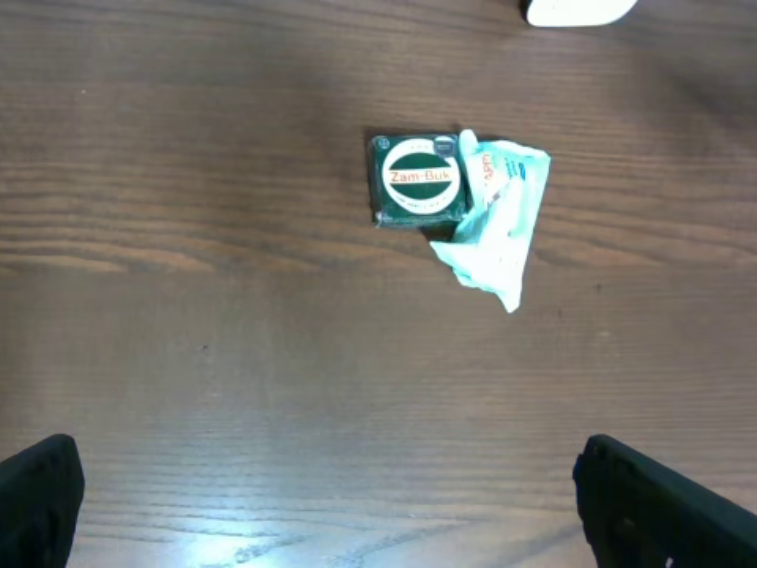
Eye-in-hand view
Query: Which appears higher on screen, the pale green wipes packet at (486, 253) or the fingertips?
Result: The pale green wipes packet at (486, 253).
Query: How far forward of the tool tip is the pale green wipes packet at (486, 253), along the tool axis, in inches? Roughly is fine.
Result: 10 in.
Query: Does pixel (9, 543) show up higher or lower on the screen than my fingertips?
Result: Lower.
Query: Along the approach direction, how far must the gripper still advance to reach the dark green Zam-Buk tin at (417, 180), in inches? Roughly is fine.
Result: 11 in.
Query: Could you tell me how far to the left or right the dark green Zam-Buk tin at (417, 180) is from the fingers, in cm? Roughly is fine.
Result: Right: 7 cm.
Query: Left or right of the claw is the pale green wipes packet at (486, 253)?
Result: Right.
